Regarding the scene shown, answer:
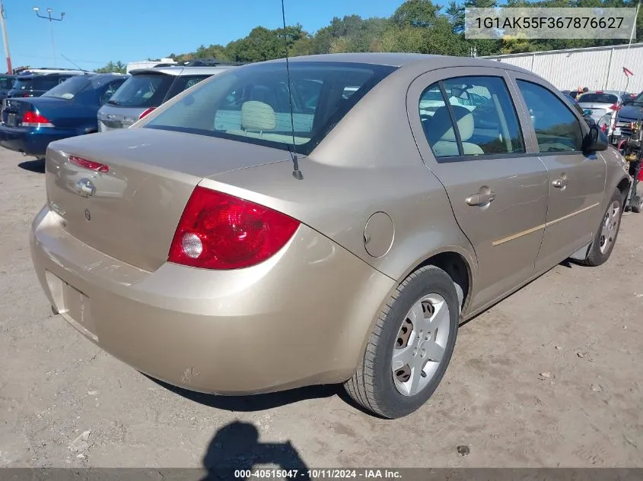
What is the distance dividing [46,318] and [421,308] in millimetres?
2522

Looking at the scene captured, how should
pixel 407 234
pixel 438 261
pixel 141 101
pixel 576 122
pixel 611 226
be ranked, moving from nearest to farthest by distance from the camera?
pixel 407 234 → pixel 438 261 → pixel 576 122 → pixel 611 226 → pixel 141 101

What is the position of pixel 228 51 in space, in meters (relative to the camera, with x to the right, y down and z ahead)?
(-12.03, -24.55, 66.69)

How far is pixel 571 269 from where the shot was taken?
462cm

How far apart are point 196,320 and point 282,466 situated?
0.87 metres

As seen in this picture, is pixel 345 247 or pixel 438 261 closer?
pixel 345 247

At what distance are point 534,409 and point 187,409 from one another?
175cm

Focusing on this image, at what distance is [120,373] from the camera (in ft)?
9.34

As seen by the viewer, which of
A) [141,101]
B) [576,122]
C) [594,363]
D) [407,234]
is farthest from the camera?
[141,101]

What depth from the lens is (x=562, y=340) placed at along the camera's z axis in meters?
3.32

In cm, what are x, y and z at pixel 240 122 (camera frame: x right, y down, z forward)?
(-40, -58, 255)

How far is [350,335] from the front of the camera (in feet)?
6.74

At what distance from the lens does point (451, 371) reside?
9.63 feet

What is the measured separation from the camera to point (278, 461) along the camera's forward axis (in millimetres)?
2250

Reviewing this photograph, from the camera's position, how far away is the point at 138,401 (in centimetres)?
262

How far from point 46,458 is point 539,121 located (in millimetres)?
3318

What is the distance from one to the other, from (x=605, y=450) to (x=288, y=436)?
1447 mm

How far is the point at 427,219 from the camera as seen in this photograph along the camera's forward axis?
89.8 inches

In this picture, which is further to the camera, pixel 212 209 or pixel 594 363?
pixel 594 363

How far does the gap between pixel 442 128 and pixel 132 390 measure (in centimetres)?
210

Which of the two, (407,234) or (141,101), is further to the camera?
(141,101)

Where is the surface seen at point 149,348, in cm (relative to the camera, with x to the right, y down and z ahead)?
(-65, 41, 193)

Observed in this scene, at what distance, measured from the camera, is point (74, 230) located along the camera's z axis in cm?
239
